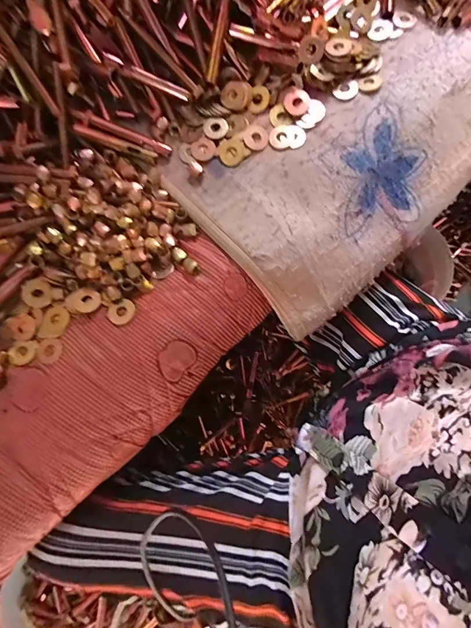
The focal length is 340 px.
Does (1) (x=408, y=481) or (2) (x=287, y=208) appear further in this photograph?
(2) (x=287, y=208)

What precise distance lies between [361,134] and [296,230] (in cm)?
11.6

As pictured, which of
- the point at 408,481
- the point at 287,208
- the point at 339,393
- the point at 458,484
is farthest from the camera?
the point at 339,393

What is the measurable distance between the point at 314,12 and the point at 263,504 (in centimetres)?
51.7

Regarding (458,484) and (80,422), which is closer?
(458,484)

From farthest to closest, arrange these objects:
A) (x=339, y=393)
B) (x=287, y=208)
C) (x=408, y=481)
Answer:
(x=339, y=393), (x=287, y=208), (x=408, y=481)

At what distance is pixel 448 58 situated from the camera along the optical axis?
33.9 centimetres

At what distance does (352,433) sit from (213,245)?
21.8 cm

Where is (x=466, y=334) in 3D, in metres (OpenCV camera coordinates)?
(0.245, 0.022, 0.358)

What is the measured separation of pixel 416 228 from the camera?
0.35m

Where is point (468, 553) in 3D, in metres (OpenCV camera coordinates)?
(0.122, 0.125, 0.176)

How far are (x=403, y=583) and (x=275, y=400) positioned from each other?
420mm

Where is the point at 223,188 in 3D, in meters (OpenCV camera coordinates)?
(-0.012, -0.123, 0.330)

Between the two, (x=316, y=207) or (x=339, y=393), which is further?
(x=339, y=393)

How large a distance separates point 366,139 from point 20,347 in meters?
0.38

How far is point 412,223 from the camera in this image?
0.35 meters

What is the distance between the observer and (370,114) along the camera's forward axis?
0.33m

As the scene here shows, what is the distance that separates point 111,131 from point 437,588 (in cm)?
42.8

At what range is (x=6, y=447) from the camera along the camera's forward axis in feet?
0.95

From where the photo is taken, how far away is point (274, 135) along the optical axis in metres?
0.34

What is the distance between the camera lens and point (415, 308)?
14.68 inches

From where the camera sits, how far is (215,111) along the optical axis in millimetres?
341

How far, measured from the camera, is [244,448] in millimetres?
619
